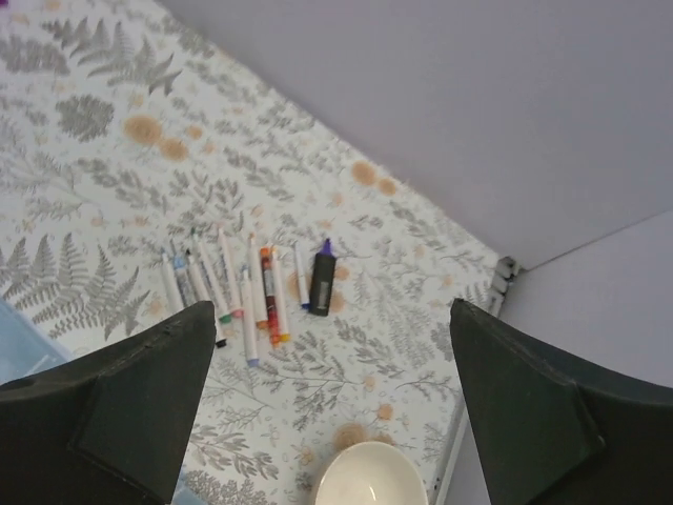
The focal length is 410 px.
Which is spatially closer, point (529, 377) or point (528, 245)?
point (529, 377)

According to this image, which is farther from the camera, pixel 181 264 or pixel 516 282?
pixel 516 282

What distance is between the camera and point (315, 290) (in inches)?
19.10

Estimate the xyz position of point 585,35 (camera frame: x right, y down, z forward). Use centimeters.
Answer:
(23.9, -21.4, 39.4)

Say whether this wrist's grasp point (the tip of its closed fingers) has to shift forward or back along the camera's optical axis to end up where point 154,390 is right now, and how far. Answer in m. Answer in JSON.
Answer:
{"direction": "back", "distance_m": 0.051}

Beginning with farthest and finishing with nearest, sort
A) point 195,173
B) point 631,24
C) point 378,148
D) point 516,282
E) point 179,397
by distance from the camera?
1. point 516,282
2. point 378,148
3. point 195,173
4. point 631,24
5. point 179,397

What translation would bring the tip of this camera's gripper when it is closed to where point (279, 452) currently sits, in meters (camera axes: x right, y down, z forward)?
(-0.057, 0.179, 0.267)

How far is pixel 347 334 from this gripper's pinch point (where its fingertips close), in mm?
354

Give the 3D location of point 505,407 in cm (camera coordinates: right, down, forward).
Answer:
(4.1, 3.7, 10.0)

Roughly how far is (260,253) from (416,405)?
0.263 metres

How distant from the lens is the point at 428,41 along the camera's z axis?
1.515 ft

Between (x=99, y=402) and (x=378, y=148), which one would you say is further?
(x=378, y=148)

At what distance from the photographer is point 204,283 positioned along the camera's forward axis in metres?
0.444

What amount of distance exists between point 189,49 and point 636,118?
1.782 ft

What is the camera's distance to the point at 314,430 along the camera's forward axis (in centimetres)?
43.9

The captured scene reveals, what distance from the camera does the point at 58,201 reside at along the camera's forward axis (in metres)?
0.416

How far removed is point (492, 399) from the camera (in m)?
0.109

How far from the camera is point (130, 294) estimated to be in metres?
0.413

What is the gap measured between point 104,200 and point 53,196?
0.152 ft

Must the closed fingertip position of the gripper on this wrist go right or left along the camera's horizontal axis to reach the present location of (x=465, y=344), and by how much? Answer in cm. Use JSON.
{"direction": "right", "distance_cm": 4.2}

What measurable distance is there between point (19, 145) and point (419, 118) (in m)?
0.456

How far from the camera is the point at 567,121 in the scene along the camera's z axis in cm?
46.2

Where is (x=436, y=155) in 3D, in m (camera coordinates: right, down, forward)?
(0.139, -0.142, 0.573)

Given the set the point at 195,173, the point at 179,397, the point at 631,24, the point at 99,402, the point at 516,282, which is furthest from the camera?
the point at 516,282

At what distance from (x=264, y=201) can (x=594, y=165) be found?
400 millimetres

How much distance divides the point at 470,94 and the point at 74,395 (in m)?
0.513

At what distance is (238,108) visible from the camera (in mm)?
549
